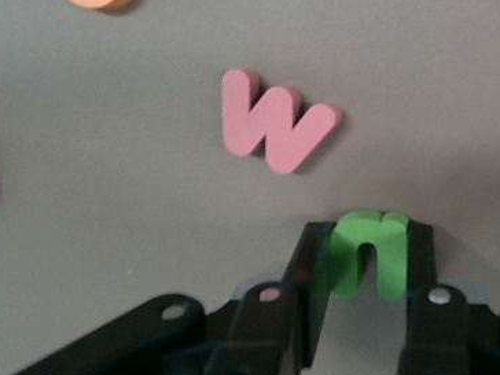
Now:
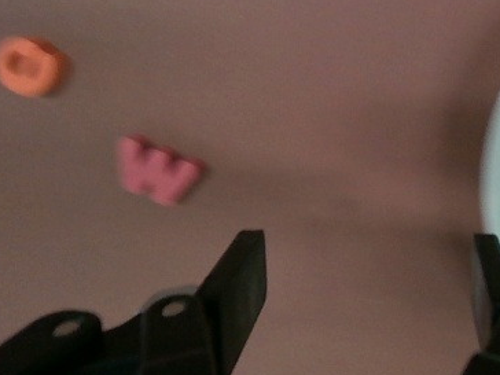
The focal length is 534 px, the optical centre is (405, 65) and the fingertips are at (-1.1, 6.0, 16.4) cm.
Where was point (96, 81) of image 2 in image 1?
out of view
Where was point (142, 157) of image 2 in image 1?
[253, 102]
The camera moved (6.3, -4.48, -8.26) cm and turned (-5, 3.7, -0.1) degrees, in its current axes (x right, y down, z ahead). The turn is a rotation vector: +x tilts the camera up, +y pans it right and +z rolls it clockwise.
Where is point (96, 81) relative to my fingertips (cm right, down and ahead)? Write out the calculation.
Match in image 1: out of view, so can't triangulate
Depth by eye ≈ 24.0 cm
Right of the camera ≈ -14.1 cm
Down from the camera ≈ 0.7 cm
From the fingertips = (right, down, depth) - fingertips = (-14.1, 0.7, 24.0) - (-1.1, 6.0, 16.4) = (-13.0, -5.3, 7.6) cm
Would the fingertips close on that exact spot? no
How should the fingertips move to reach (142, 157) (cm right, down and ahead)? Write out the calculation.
Match in image 1: (253, 102)
Lens distortion: small
Without the rotation = (253, 102) rotated by (5, -3.7, 0.1) degrees = (215, 55)
Parallax in y = 55 - 157 = -102 px
Pixels from centre = 55 - 65 = -10 px
Depth = (focal length × move down - pixels from centre × move ahead) / parallax = (534 × (-4.48) - (-10) × (-8.26)) / (-102) = (-2392.32 - 82.6) / (-102) = -2474.92 / (-102) = 24.3 cm
Right of the camera ≈ -12.1 cm
Down from the camera ≈ 4.2 cm
From the fingertips = (right, down, depth) - fingertips = (-12.1, 4.2, 24.3) - (-1.1, 6.0, 16.4) = (-11.0, -1.8, 7.9) cm
Would the fingertips close on that exact spot? no
